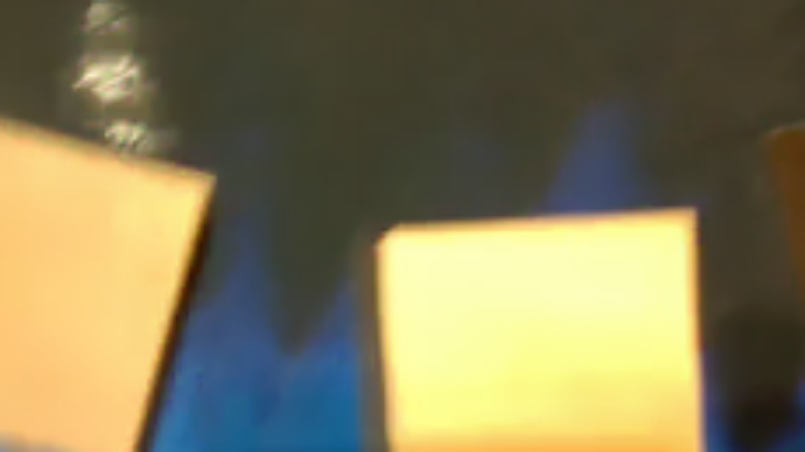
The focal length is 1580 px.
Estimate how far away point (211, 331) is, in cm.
36.7
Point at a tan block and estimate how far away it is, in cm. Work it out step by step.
Pixel: (540, 310)
Opposite edges: (375, 383), (697, 366)
Size in the image = √((697 - 375)² + (383 - 366)²) = 322 px
Physical size ≈ 6.3 cm
Distance from the camera = focal length × physical size / size in the image = 1580 × 6.3 / 322 = 30.9 cm
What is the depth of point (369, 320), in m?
0.355
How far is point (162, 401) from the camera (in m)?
0.367
